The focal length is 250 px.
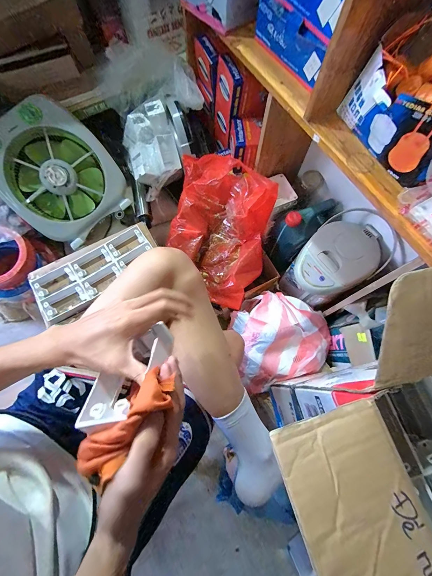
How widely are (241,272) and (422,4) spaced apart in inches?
25.76

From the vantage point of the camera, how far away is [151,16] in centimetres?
82.0

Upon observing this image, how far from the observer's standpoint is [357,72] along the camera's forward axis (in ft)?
1.507

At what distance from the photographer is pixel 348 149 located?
1.621 feet

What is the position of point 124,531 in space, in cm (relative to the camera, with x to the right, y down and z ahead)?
(-8.4, 22.5, 22.7)

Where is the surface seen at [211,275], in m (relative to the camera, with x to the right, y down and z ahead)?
(-0.017, -0.046, 0.907)

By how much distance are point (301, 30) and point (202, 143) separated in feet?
1.594

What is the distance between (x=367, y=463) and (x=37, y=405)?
0.468 meters

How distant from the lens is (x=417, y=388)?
0.368m

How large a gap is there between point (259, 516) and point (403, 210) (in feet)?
3.132

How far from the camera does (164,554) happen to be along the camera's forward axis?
2.603 feet

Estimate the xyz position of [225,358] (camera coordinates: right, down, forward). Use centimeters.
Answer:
(1.8, 13.3, 46.5)

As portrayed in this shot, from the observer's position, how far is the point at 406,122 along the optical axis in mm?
400

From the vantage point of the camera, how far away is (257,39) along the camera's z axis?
23.03 inches

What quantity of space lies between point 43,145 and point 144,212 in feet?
1.302

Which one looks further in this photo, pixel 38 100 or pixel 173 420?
pixel 38 100

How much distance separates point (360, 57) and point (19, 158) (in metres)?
1.010

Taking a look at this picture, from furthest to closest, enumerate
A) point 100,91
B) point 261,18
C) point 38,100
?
point 100,91
point 38,100
point 261,18

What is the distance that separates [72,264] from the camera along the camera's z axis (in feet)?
2.561

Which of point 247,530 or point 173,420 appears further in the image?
point 247,530

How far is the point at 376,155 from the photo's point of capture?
0.488m

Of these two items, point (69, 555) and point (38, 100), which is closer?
point (69, 555)

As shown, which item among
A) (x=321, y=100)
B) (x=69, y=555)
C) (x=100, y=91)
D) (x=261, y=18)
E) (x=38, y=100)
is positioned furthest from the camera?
(x=100, y=91)
